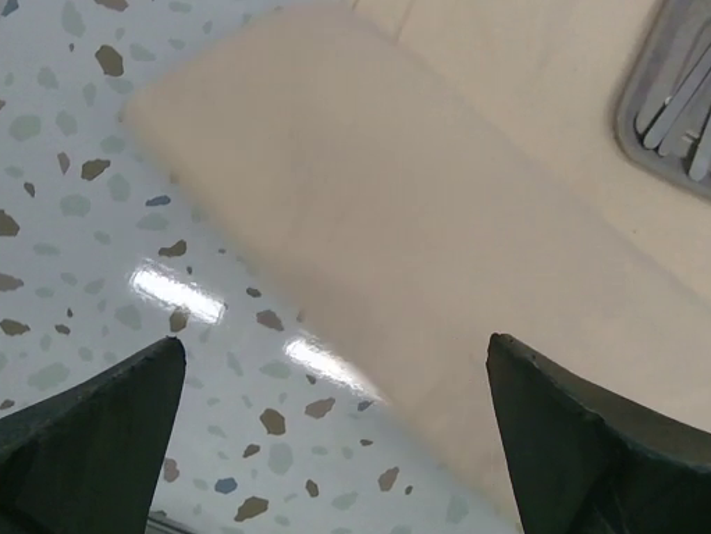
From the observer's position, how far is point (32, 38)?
1.134 feet

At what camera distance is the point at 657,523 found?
2.63 inches

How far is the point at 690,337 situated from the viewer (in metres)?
0.398

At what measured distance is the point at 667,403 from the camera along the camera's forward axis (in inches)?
15.91

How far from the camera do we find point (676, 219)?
0.387 meters

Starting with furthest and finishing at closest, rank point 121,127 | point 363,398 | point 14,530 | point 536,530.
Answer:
point 363,398
point 121,127
point 536,530
point 14,530

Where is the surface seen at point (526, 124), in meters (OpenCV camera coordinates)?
(0.120, -0.100, 0.373)

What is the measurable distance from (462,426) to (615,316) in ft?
0.453

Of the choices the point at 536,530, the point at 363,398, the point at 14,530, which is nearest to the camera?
the point at 14,530

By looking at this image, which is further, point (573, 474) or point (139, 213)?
point (139, 213)

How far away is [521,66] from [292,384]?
0.273m

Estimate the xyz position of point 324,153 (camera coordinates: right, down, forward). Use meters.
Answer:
(-0.021, -0.077, 0.367)

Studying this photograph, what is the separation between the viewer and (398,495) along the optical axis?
1.310ft

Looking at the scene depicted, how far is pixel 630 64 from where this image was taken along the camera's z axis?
1.222 feet

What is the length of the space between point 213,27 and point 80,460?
325 mm

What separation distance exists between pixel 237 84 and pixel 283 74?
31 mm

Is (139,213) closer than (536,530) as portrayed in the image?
No

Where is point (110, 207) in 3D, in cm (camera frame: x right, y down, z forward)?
(-16.3, -3.9, 36.1)

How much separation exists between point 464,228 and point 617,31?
0.175 meters

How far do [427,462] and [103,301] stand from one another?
0.255m

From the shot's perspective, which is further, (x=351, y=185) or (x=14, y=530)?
(x=351, y=185)

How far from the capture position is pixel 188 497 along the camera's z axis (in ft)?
1.275

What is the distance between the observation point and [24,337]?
36.7 centimetres
